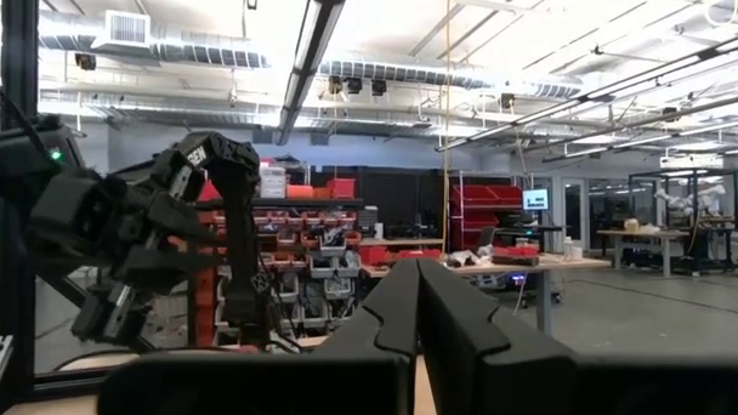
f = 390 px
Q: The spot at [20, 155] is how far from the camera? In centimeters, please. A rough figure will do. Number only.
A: 34
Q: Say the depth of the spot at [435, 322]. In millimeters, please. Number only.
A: 81
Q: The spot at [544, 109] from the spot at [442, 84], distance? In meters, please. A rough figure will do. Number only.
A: 1.59
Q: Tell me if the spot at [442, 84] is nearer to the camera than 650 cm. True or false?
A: true
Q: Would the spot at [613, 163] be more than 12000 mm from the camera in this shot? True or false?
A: false
